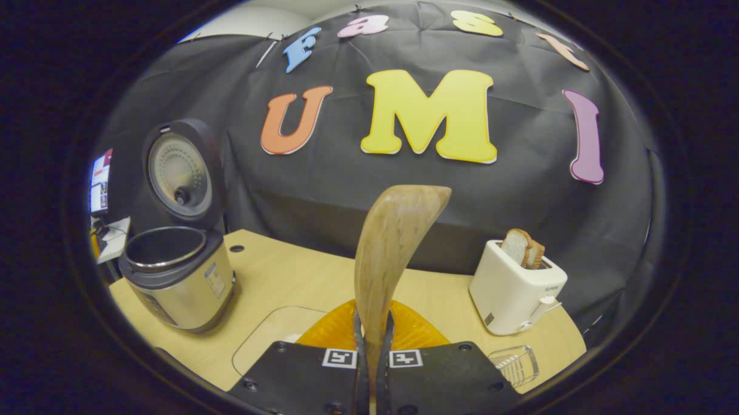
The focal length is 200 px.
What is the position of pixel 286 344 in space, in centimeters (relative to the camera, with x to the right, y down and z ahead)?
(-3.8, 6.8, 6.2)

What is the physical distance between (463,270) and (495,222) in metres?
0.18

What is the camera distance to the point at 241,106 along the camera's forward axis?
714mm

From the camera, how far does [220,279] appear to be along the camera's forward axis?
226 mm

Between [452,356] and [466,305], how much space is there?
38.1cm

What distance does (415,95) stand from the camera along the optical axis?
44.9cm

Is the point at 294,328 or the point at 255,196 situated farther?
the point at 255,196

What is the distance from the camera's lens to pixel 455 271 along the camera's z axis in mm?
488

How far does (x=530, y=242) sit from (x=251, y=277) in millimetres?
598

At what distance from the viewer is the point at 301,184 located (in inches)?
23.91

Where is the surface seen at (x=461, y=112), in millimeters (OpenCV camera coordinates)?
(222, -271, 404)

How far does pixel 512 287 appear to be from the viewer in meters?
0.23

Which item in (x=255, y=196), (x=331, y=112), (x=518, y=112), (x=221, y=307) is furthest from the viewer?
(x=255, y=196)

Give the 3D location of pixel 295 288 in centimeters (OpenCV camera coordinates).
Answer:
(-15.8, 19.2, 36.9)

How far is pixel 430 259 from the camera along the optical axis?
505mm

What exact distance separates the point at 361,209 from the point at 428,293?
0.30 m

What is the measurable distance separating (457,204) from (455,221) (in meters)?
0.04

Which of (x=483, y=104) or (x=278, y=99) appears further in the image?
(x=278, y=99)

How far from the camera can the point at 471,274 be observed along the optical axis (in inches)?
18.64

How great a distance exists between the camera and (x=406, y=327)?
0.09 m

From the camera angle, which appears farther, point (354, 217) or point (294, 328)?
point (354, 217)

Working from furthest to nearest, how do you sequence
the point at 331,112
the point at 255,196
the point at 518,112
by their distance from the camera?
the point at 255,196, the point at 331,112, the point at 518,112

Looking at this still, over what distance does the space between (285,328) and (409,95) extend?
0.66m
